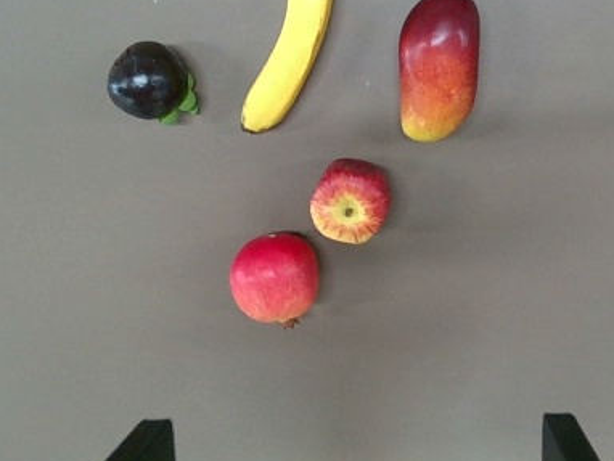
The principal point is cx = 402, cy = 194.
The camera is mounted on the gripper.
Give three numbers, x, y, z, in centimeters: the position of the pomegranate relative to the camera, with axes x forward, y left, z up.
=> (52.9, 10.9, -7.1)
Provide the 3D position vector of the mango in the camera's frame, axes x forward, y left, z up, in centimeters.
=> (47.1, -2.8, 9.9)
